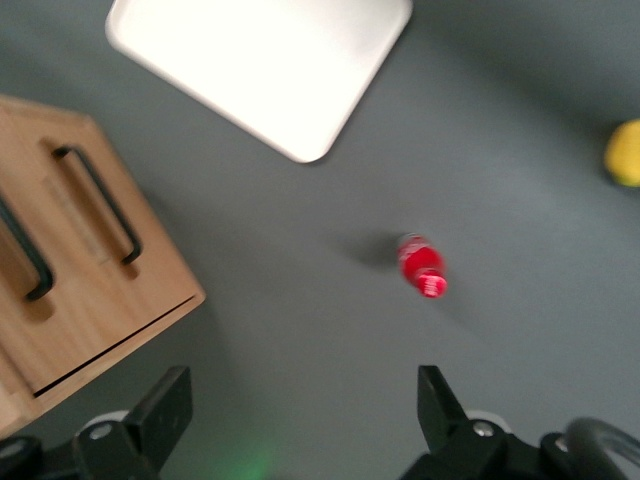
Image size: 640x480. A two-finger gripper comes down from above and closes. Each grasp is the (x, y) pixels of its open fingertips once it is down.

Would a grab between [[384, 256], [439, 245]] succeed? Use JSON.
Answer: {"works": false, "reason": "misses"}

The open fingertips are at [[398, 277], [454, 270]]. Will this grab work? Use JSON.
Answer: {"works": true}

